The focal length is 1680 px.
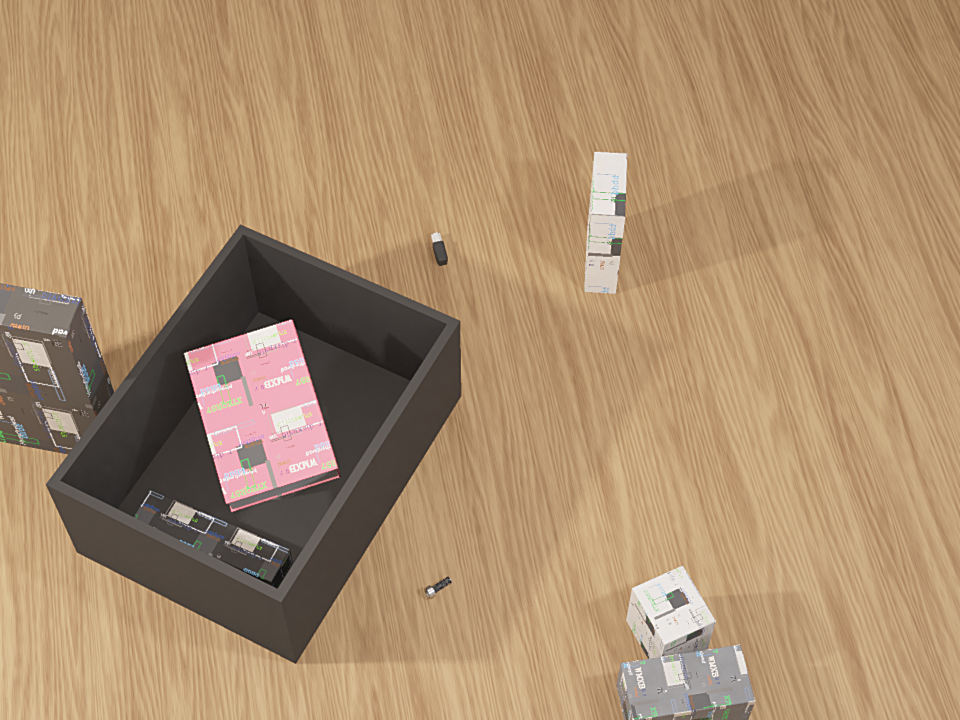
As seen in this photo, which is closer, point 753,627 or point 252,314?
point 753,627

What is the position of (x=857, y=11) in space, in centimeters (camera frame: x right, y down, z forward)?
(54.9, -50.7, 244.3)

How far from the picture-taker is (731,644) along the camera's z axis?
191.6 centimetres

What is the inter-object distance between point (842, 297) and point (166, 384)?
34.14 inches

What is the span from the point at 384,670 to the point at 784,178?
878 mm

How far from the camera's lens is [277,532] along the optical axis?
1988 millimetres

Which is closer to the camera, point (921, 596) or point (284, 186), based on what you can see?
point (921, 596)

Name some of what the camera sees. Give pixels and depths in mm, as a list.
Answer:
- book (261, 416): 1900 mm

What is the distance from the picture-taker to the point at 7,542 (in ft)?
6.507

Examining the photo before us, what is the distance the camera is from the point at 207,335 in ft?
6.688

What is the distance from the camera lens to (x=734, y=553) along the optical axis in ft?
6.488

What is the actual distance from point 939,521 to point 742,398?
0.279m

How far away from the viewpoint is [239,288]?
6.789 feet

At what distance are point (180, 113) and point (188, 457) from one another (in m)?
0.551

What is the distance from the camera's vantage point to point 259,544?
1938mm

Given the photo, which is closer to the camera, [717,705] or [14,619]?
[717,705]

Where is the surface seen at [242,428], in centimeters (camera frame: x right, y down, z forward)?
(-26.8, 7.7, 189.6)

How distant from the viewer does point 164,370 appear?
6.452 feet
